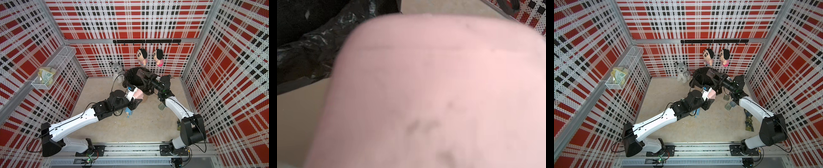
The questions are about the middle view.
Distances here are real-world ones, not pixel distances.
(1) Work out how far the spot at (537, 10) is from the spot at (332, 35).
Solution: Around 62.1 centimetres
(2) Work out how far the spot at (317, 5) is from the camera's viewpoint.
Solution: Around 33.3 centimetres
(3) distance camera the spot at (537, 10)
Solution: Around 56.9 centimetres
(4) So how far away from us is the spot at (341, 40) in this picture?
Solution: Around 16.3 centimetres
